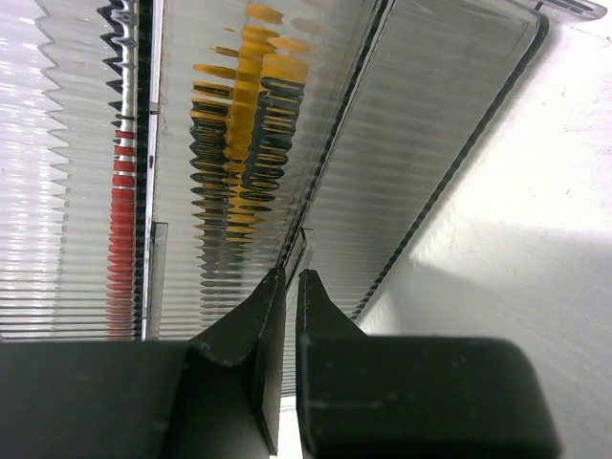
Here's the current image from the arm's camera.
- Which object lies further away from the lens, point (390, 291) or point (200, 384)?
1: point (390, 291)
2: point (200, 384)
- 1: point (390, 291)
